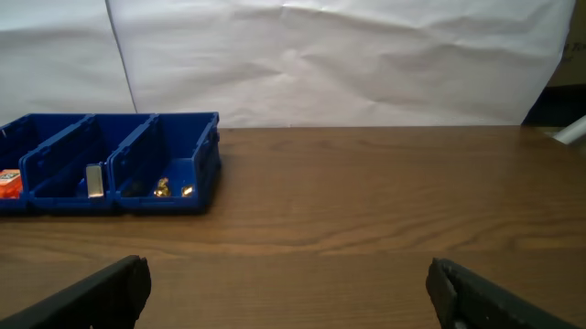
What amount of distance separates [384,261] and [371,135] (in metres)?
0.320

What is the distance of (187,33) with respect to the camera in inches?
20.15

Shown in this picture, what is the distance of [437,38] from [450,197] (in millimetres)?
295

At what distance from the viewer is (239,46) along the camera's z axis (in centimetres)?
52.3

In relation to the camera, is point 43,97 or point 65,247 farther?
point 43,97

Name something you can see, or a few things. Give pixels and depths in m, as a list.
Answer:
- white backdrop [321,54]: 0.532 m

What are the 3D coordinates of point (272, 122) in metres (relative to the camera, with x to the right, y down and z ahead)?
(-0.037, -0.090, 0.597)

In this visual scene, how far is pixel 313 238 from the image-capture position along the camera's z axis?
344mm

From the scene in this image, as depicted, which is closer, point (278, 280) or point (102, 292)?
point (102, 292)

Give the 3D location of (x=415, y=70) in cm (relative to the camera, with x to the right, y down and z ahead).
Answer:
(22.9, -17.9, 55.2)

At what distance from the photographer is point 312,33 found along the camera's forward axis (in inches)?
20.26

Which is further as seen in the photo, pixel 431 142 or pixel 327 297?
pixel 431 142

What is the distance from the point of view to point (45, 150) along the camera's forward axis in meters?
0.363

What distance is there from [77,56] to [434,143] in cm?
66.6

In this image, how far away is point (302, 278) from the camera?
297mm

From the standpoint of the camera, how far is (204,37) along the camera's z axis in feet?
1.691

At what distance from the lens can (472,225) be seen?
0.364 m

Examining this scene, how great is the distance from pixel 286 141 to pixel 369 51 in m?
0.218
